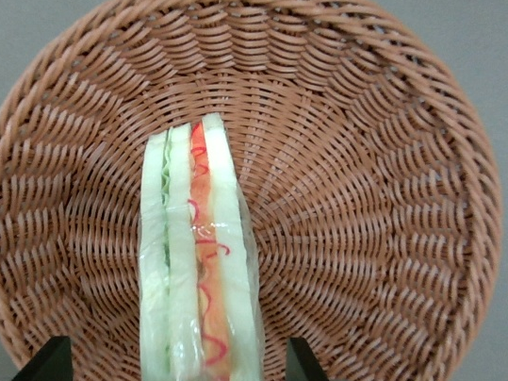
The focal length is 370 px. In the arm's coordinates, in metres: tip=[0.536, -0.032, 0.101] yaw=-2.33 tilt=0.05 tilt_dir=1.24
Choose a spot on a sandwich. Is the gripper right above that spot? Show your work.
Sandwich: pixel (199, 297)
Where the gripper would land: (181, 342)
Gap right in the picture ≈ 0.008 m
Gap up in the picture ≈ 0.025 m
Picture right, in the arm's axes = (cos(yaw), sin(yaw)) = (cos(-2.33), sin(-2.33)) = (-0.688, -0.725)
Picture up, in the arm's axes = (-sin(yaw), cos(yaw)) = (0.725, -0.688)
Move = gap right · picture right + gap up · picture up = 0.008 · (-0.688, -0.725) + 0.025 · (0.725, -0.688) = (0.013, -0.023) m
Target = tip + move = (0.536, -0.032) + (0.013, -0.023) = (0.549, -0.055) m
Length of the move = √(0.013² + (-0.023)²) = 0.026 m
Lined up (within 0.02 m)? 0.026 ≥ 0.02, so no
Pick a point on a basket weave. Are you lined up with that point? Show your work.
Basket weave: pixel (37, 192)
Where the gripper would land: (181, 342)
Gap right in the picture ≈ -0.096 m
Gap up in the picture ≈ 0.061 m
Picture right, in the arm's axes = (cos(yaw), sin(yaw)) = (cos(-2.33), sin(-2.33)) = (-0.688, -0.725)
Picture up, in the arm's axes = (-sin(yaw), cos(yaw)) = (0.725, -0.688)
Move = gap right · picture right + gap up · picture up = -0.096 · (-0.688, -0.725) + 0.061 · (0.725, -0.688) = (0.110, 0.028) m
Target = tip + move = (0.536, -0.032) + (0.110, 0.028) = (0.646, -0.004) m
Length of the move = √(0.110² + 0.028²) = 0.114 m
Lined up (within 0.02 m)? 0.114 ≥ 0.02, so no
